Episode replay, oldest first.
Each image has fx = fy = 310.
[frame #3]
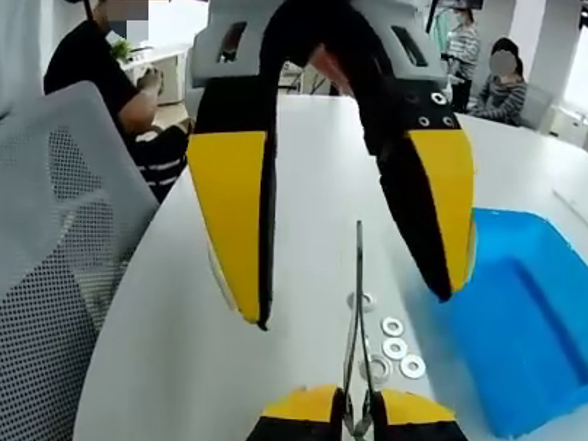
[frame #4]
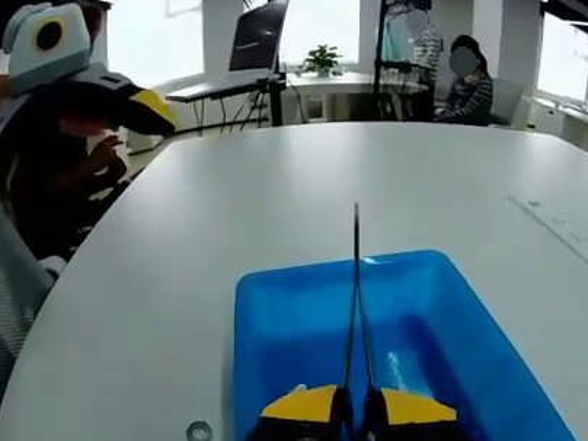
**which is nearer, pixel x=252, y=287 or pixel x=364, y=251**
pixel x=252, y=287

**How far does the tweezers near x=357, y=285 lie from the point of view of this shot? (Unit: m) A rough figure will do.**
0.17 m

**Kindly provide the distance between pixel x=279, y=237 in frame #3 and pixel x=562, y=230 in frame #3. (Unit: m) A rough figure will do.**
0.36 m

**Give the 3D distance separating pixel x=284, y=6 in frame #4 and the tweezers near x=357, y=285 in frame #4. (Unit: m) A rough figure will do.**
0.82 m

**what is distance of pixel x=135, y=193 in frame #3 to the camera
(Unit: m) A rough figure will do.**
0.29 m

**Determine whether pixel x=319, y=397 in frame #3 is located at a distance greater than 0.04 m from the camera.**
yes

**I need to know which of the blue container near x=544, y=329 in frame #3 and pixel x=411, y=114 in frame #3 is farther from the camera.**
the blue container near x=544, y=329 in frame #3

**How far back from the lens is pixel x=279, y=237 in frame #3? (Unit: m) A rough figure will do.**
0.26 m

